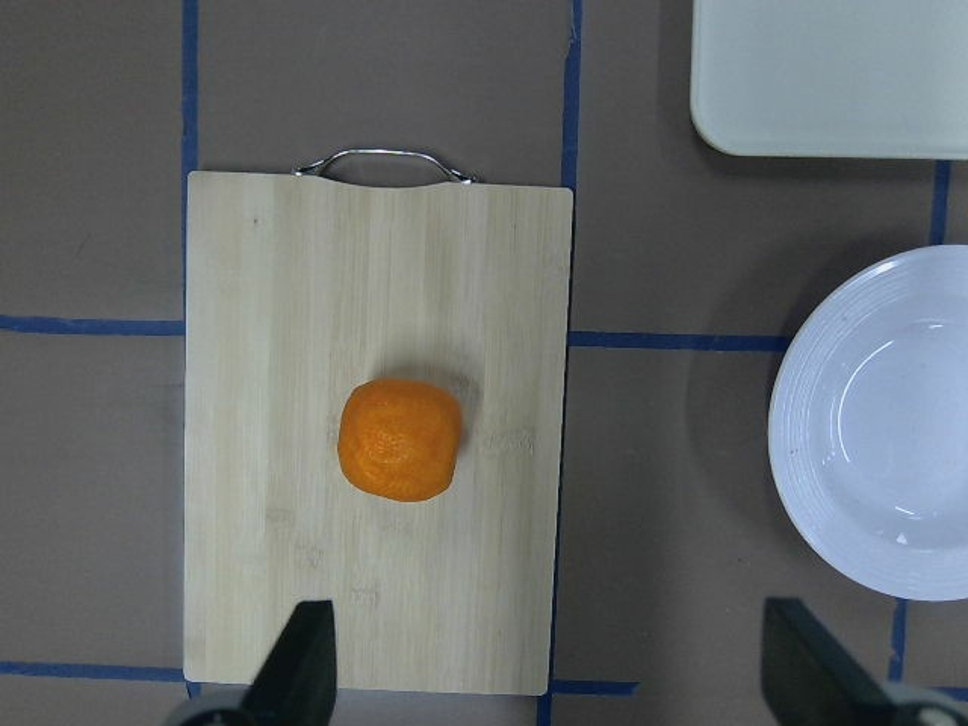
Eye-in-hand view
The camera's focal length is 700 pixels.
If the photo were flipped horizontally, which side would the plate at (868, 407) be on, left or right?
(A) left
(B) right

(A)

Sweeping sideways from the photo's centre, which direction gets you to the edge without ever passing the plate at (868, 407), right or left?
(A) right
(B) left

(B)

